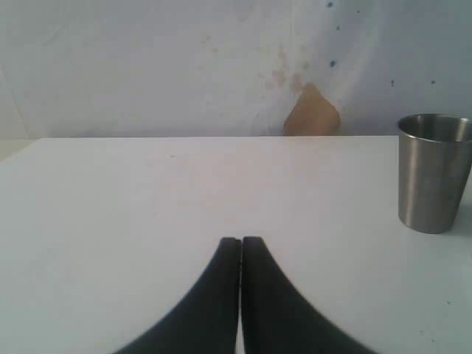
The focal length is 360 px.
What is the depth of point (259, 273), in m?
0.090
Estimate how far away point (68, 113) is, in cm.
78.2
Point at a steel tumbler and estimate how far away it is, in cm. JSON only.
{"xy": [434, 172], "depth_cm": 38.9}
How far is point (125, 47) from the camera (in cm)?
70.7
